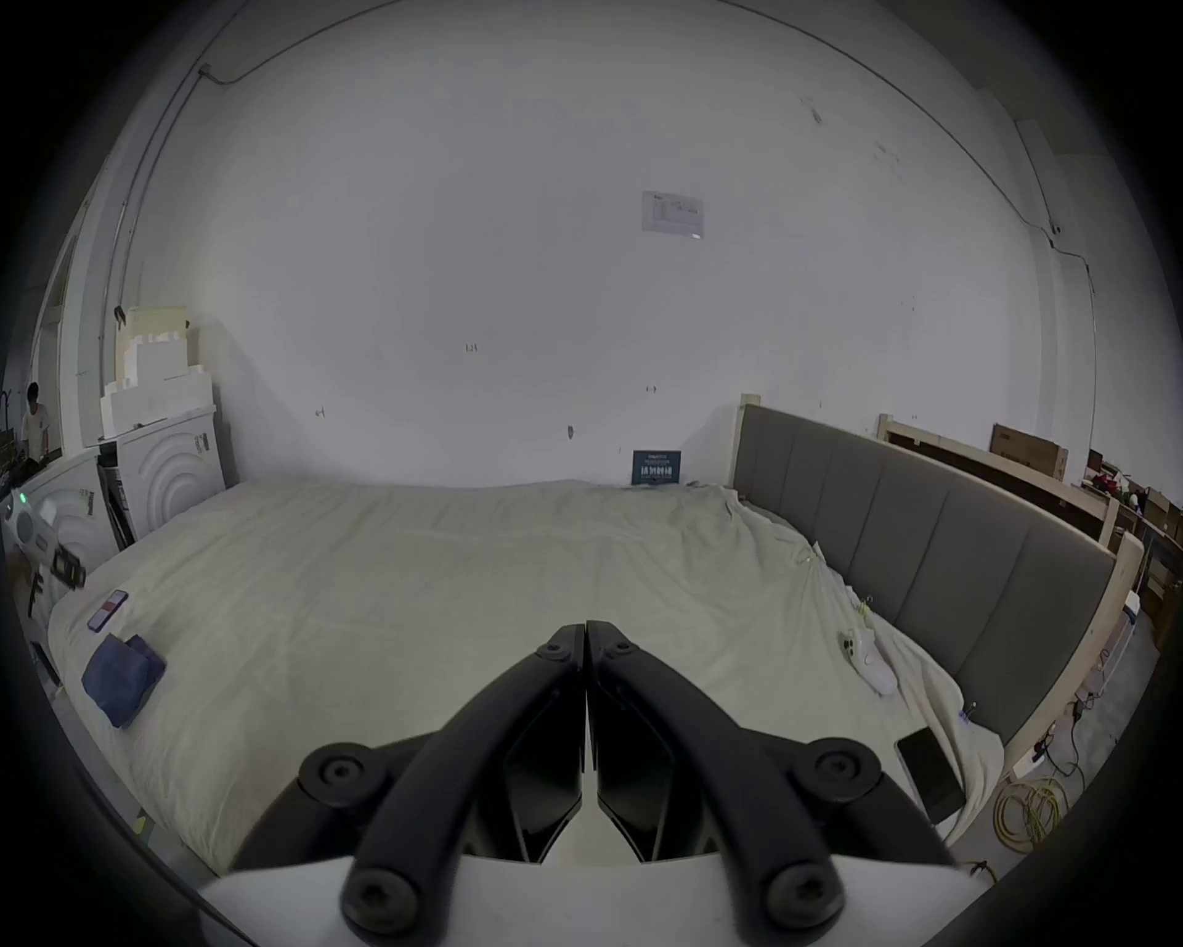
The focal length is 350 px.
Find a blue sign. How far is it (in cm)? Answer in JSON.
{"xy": [655, 468], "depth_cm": 123.7}
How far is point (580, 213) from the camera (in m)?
0.95
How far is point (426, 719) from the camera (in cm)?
33.2
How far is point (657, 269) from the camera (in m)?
1.03
